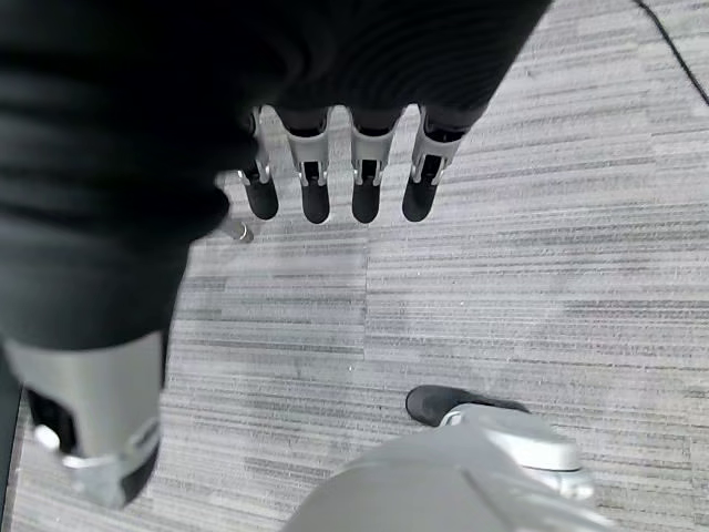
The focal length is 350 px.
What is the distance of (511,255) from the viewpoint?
1.921ft

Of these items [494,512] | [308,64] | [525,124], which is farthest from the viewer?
[525,124]

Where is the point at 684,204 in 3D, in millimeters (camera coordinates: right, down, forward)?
(535, -121, 537)

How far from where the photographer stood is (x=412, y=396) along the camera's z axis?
0.581 meters

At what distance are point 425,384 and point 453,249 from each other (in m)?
0.234

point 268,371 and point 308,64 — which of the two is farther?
point 268,371

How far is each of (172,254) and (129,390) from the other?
30 mm

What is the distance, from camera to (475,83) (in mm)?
77

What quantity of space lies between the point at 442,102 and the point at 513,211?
0.590 meters

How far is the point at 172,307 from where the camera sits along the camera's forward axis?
0.229ft

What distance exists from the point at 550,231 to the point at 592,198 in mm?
83

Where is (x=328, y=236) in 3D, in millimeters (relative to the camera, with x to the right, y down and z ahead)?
(-18, -89, 673)

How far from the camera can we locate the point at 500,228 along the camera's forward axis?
0.598 m

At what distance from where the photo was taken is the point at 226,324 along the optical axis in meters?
0.704

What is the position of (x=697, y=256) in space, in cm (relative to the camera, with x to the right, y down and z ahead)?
(54.0, -4.0, 52.0)

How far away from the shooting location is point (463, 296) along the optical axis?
592 millimetres

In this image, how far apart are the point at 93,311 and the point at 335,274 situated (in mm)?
600

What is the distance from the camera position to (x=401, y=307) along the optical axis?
2.014ft

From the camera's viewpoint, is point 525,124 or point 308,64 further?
point 525,124

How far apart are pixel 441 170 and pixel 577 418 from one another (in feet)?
1.812

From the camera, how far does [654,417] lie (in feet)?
1.659

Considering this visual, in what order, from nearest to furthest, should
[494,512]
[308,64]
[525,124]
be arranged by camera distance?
[308,64], [494,512], [525,124]

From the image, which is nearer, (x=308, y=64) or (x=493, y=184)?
(x=308, y=64)
